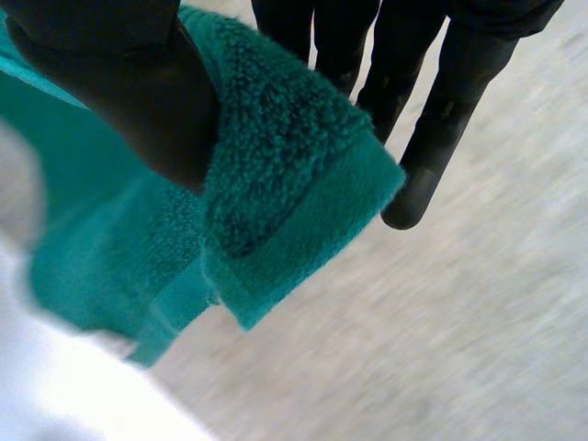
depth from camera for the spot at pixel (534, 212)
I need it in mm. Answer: 564 mm.
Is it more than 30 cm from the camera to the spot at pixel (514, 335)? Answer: Yes.
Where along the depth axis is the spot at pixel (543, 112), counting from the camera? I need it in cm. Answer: 56.4 cm.
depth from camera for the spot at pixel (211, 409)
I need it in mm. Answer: 564 mm.
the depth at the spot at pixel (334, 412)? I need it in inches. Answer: 22.2 in.
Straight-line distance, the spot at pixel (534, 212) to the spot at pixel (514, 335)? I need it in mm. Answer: 196 mm.
